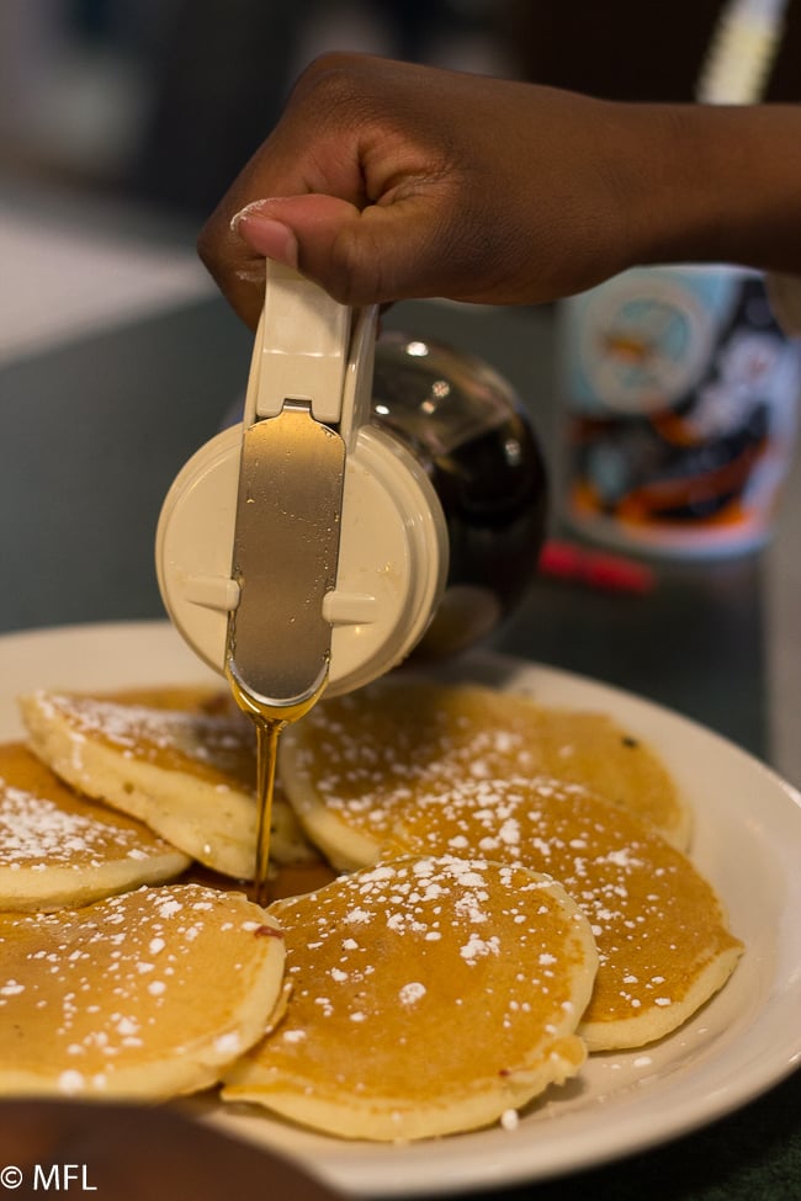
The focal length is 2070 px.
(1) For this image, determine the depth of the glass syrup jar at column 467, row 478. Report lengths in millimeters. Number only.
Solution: 564
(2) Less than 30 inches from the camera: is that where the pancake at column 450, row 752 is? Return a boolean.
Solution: True
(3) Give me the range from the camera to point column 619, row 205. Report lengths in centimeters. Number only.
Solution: 53.5
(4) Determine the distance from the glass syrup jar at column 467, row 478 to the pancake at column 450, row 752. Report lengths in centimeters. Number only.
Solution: 7.6
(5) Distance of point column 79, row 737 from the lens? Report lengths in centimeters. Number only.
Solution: 54.2
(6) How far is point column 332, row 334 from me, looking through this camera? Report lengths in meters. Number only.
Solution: 0.480
